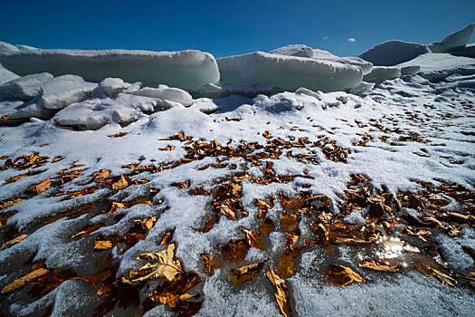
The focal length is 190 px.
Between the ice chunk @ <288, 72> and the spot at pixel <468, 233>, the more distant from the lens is the ice chunk @ <288, 72>.
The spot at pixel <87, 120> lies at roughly 132 centimetres from the camera.
